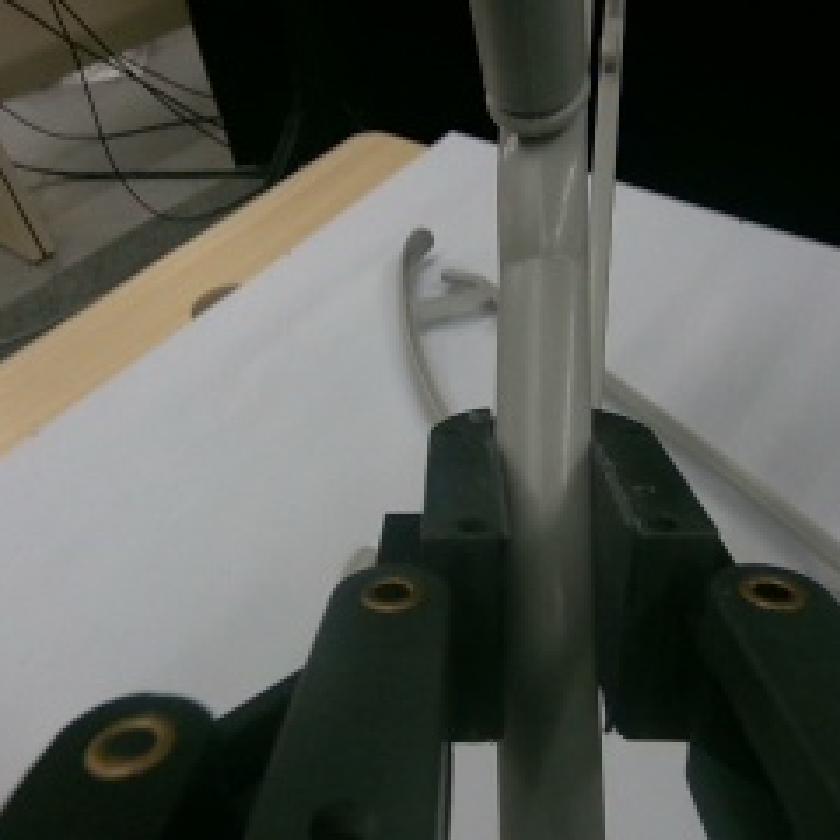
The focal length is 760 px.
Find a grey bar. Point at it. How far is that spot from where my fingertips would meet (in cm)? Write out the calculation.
Where the fingertips would meet: at (537, 470), depth: about 11.4 cm
Grey bar: at (547, 421), depth: about 10.3 cm
Ahead = object depth - fingertip depth = 10.3 - 11.4 = -1.1 cm
Right of the fingertips: about 0.0 cm
Down from the fingertips: about -0.7 cm
Straight-line distance = sqrt(ahead^2 + right^2 + down^2) = sqrt((-1.1)^2 + 0.0^2 + (-0.7)^2) = 1.3 cm
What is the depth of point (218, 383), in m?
0.437
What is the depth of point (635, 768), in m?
0.290
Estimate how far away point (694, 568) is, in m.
0.076
